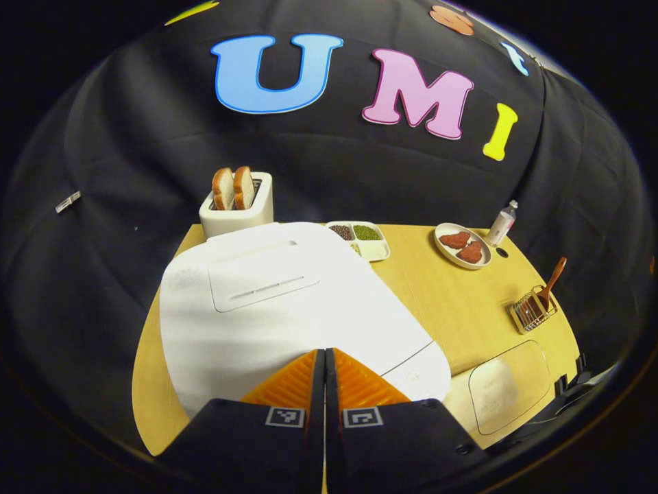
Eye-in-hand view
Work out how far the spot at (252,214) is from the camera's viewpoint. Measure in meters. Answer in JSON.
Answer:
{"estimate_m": 0.373}
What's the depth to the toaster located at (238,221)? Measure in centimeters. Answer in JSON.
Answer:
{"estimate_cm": 36.9}
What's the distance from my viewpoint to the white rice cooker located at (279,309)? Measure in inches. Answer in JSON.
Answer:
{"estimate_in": 7.1}
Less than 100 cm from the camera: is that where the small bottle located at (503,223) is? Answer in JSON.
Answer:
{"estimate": true}
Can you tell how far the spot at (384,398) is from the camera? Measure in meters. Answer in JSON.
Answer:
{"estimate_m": 0.079}
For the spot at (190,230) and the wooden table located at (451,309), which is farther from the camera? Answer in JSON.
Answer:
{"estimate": "spot at (190,230)"}
